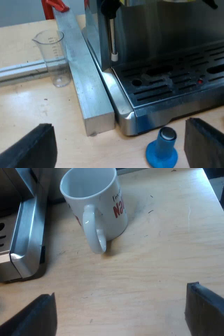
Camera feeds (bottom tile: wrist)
<question>Could you estimate how far the white mug at (96, 203) is from the camera?</question>
<answer>11.1 inches.</answer>
<question>Along the viewing direction, how far away is point (66, 279)?</question>
<answer>12.9 inches.</answer>
<question>Of the two, point (38, 272) and point (157, 329), which one is farther back?</question>
<answer>Point (38, 272).</answer>
<question>Camera distance of point (68, 262)?</question>
<answer>13.5 inches.</answer>
